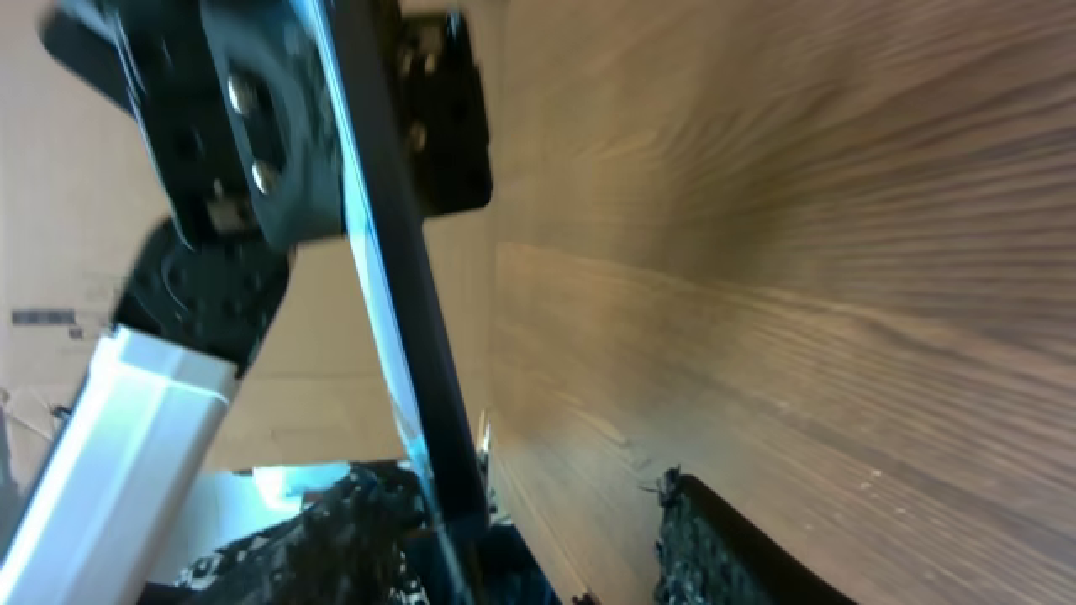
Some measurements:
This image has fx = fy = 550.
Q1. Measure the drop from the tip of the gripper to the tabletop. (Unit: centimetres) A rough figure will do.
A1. 23 cm.

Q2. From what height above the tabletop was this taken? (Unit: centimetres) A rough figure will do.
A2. 27 cm.

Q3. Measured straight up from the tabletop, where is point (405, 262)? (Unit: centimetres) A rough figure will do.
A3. 26 cm.

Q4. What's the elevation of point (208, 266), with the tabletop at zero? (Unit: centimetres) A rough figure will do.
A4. 31 cm.

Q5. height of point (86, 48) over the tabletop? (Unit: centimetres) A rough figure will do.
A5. 35 cm.

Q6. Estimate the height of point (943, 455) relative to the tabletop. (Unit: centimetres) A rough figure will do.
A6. 0 cm.

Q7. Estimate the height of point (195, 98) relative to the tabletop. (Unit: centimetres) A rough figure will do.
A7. 30 cm.

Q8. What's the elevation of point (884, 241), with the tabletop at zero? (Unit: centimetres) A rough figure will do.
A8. 0 cm.

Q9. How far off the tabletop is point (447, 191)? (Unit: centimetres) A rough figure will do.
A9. 23 cm.

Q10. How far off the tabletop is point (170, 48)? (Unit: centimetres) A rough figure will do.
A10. 31 cm.

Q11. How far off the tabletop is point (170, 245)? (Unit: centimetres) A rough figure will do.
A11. 33 cm.

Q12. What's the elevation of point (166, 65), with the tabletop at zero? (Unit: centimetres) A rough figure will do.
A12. 31 cm.

